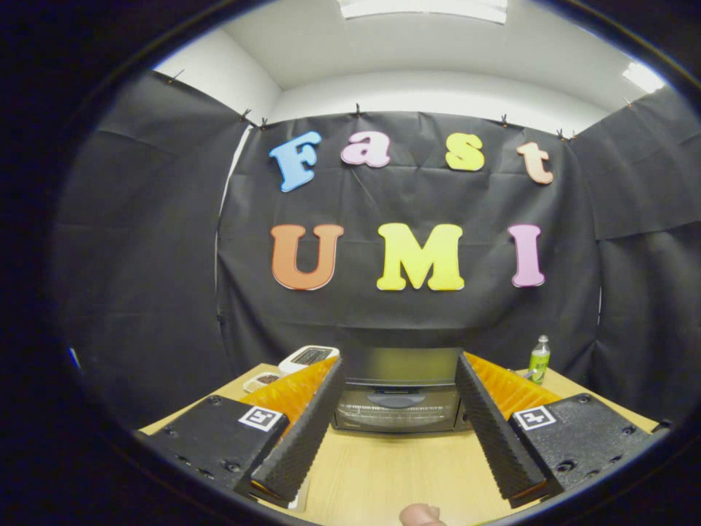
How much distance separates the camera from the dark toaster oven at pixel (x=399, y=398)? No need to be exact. around 14 in
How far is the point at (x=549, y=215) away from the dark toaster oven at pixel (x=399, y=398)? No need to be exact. around 43 in
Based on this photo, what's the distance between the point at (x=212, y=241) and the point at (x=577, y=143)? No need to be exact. around 83 in
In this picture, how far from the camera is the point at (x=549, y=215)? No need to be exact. around 32 in
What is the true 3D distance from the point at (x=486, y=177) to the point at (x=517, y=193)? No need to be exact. around 7 in
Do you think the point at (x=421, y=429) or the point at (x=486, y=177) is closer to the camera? the point at (x=421, y=429)
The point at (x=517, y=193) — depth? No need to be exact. around 35 in
